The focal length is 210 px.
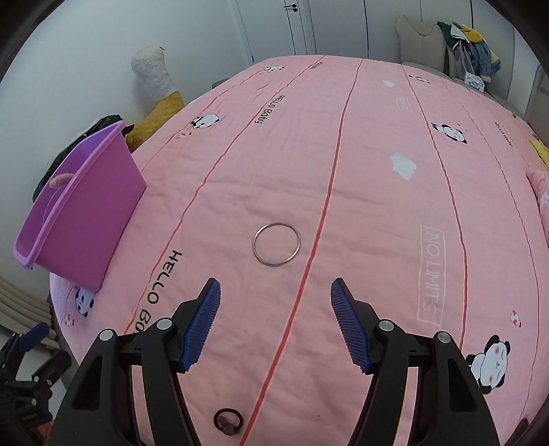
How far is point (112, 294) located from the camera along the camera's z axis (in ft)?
0.986

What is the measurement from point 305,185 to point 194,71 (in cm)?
237.2

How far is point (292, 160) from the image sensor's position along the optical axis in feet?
1.328

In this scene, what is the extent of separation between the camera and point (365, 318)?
78 millimetres

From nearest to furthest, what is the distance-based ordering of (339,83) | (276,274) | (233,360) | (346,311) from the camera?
(346,311) → (233,360) → (276,274) → (339,83)

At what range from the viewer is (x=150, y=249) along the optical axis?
1.128ft

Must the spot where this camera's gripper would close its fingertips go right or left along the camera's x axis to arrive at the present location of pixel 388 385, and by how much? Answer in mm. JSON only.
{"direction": "right", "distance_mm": 32}

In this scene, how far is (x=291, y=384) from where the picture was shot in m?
0.200

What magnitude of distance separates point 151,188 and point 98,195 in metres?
0.156

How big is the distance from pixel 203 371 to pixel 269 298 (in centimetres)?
13.6

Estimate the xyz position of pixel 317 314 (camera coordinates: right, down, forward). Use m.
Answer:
(0.051, 0.099, 0.243)

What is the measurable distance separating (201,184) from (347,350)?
391 millimetres

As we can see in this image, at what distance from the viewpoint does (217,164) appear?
43.6 cm

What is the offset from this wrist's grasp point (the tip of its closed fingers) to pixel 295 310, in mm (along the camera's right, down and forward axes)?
(24, 59, 122)

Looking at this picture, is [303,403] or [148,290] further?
[148,290]

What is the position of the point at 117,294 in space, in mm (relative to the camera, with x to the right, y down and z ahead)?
(-296, 112, 300)

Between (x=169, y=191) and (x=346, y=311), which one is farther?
(x=169, y=191)

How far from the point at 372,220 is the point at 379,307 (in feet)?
0.442

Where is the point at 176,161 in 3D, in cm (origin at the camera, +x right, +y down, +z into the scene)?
(-25.4, -18.8, 47.6)

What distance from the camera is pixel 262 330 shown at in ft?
0.800

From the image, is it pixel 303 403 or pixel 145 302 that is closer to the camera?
pixel 303 403

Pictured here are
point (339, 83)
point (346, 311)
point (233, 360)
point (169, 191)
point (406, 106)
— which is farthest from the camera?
point (339, 83)

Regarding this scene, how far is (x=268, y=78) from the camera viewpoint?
0.741 meters

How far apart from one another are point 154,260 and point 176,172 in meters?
0.230

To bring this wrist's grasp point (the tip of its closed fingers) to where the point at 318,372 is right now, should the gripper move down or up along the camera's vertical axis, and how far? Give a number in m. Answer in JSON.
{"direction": "down", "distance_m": 0.123}

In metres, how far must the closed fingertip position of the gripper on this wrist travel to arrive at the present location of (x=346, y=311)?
0.051

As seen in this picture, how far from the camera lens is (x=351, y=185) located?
0.346 metres
